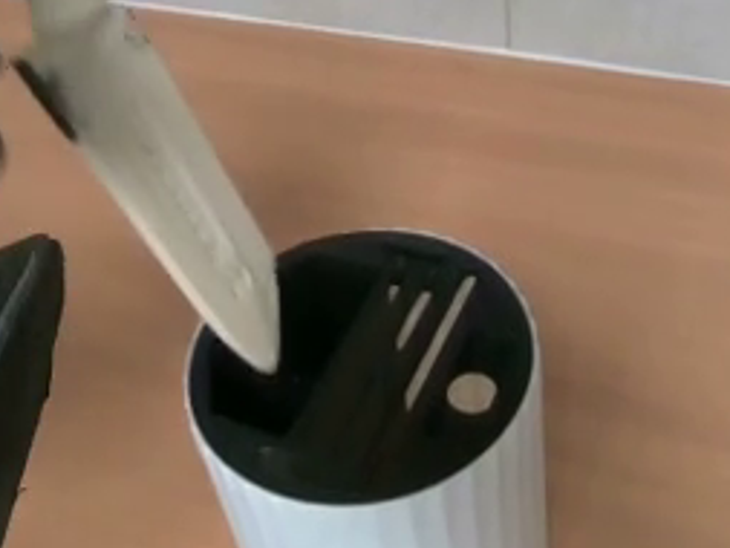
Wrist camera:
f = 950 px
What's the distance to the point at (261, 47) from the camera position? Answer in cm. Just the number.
92.4
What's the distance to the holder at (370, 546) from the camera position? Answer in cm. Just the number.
36.9
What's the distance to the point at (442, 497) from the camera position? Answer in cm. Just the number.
35.9
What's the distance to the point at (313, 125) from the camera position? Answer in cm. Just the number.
83.2
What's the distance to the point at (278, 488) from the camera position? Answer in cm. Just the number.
37.0
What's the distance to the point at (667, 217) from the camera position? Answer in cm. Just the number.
71.1
